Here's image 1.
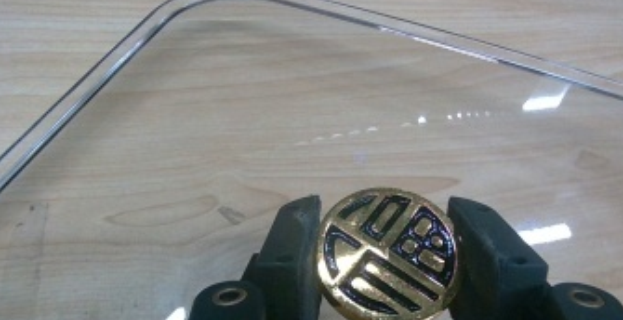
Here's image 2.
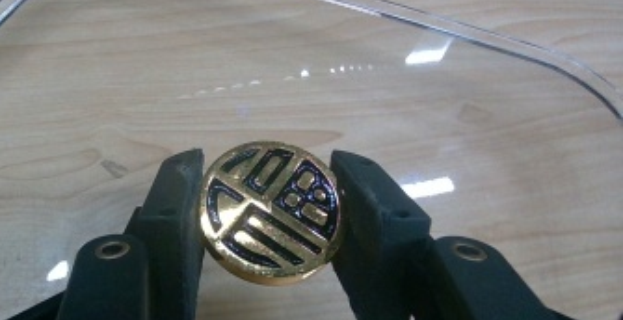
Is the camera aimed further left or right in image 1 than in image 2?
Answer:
Left
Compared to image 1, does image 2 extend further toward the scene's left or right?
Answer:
Right
